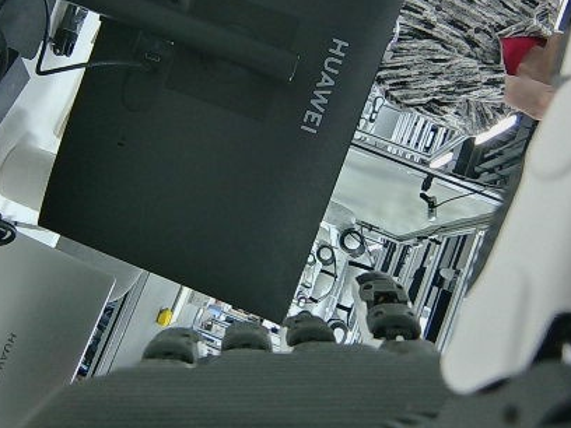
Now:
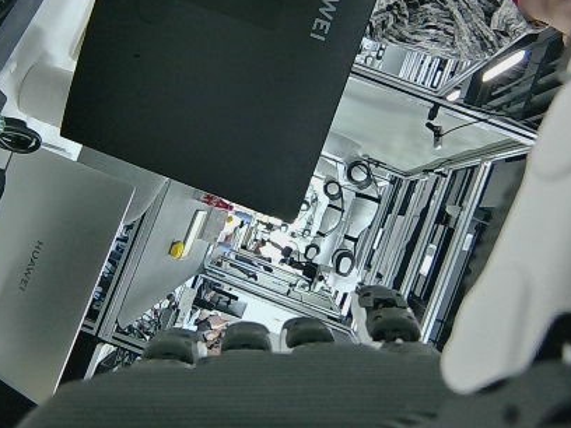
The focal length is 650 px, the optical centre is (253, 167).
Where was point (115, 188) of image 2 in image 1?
[94, 278]
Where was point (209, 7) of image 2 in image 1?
[196, 96]
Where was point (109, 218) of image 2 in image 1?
[88, 309]
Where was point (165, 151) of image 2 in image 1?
[148, 244]
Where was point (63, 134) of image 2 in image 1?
[41, 224]
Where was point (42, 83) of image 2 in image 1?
[23, 166]
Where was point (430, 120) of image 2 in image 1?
[424, 191]
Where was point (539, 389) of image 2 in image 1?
on the gripper
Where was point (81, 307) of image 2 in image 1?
hidden
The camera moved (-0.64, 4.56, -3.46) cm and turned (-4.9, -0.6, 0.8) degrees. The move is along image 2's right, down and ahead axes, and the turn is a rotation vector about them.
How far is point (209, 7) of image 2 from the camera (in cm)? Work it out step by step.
In image 1: (196, 96)
Lens distortion: small
Without the rotation = (196, 96) rotated by (4.9, 0.6, -0.8) degrees = (201, 40)
Shift in y = 40 - 7 = 33 px
Pixels from centre = 40 - 167 = -127 px
Depth = (focal length * move down - pixels from centre * move ahead) / shift = (650 * 4.56 - (-127) * (-3.46)) / 33 = (2964 - 439.42) / 33 = 2524.58 / 33 = 76.5 cm
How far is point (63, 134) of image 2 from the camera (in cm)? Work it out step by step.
In image 1: (41, 224)
Lens distortion: small
Without the rotation = (41, 224) rotated by (4.9, 0.6, -0.8) degrees = (50, 171)
Shift in y = 171 - 134 = 37 px
Pixels from centre = 171 - 167 = 4 px
Depth = (focal length * move down - pixels from centre * move ahead) / shift = (650 * 4.56 - 4 * (-3.46)) / 37 = (2964 - (-13.84)) / 37 = 2977.84 / 37 = 80.5 cm
